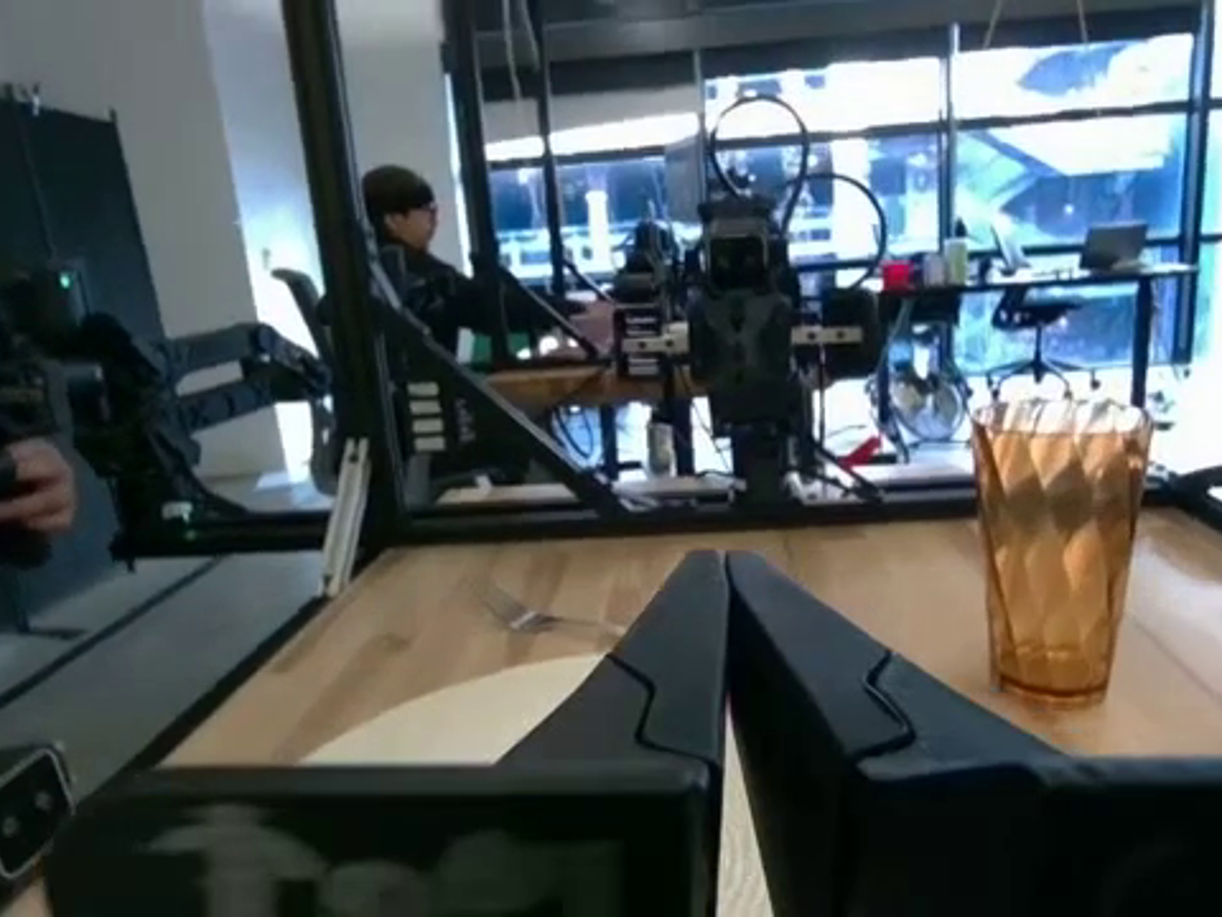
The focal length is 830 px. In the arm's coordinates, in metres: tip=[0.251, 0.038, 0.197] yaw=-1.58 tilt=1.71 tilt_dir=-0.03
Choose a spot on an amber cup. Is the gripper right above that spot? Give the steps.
Amber cup: at (1062, 449)
Going straight down, the gripper lands: below the picture
Gap right in the picture: about 0.185 m
Gap up in the picture: about 0.304 m
Picture right, in the arm's axes = (cos(yaw), sin(yaw)) = (cos(-1.58), sin(-1.58)) = (-0.009, -1.000)
Picture up, in the arm's axes = (-sin(yaw), cos(yaw)) = (1.000, -0.009)
Move = gap right * picture right + gap up * picture up = 0.185 * (-0.009, -1.000) + 0.304 * (1.000, -0.009) = (0.302, -0.188) m
New position = tip + move = (0.251, 0.038) + (0.302, -0.188) = (0.553, -0.150) m
Distance to move = sqrt(0.302^2 + (-0.188)^2) = 0.356 m
Lined up (within 0.02 m)? 0.356 >= 0.02, so no
